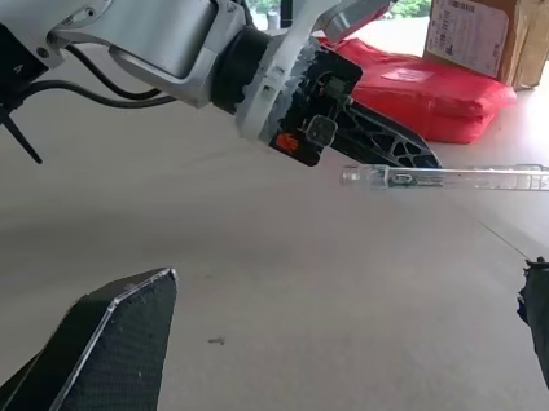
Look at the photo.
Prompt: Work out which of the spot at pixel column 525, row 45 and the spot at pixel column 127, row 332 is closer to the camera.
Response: spot at pixel column 127, row 332

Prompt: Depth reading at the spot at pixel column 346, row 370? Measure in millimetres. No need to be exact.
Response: 244

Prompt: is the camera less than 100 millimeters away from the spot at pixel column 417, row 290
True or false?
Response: false

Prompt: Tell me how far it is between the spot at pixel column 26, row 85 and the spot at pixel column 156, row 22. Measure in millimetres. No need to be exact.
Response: 78

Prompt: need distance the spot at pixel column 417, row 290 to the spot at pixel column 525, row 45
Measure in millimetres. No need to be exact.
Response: 363

